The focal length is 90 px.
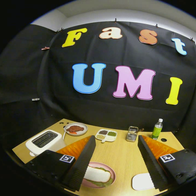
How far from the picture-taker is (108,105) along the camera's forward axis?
0.778m

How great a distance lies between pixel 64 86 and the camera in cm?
87.9

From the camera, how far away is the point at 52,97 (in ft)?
3.149

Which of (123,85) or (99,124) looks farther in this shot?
(99,124)

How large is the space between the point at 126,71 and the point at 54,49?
94.2 cm

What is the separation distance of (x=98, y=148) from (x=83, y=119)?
17.14 inches

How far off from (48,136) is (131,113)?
672 mm

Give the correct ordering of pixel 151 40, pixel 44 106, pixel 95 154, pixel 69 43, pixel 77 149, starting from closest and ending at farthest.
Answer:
pixel 77 149
pixel 95 154
pixel 151 40
pixel 69 43
pixel 44 106

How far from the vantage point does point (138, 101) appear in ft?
2.298

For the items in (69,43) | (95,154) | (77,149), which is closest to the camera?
(77,149)

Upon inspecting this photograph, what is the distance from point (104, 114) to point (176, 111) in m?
0.716

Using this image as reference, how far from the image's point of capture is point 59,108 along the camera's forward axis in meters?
0.964

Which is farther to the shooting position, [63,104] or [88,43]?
[63,104]

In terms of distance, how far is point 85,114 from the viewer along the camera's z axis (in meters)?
0.861

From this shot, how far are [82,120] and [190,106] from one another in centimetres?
117.5

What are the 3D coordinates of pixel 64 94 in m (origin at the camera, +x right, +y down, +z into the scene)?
(-0.360, -0.040, 0.895)

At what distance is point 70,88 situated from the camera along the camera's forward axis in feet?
2.815

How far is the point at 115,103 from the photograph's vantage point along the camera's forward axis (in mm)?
757

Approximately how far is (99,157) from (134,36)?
45.29 inches

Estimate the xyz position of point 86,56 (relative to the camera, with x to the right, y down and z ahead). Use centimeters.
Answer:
(-13.0, -44.1, 76.4)

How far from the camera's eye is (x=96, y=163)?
325 millimetres

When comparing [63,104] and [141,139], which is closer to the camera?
[141,139]

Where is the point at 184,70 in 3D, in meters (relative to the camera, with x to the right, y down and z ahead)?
(0.816, -0.337, 0.520)
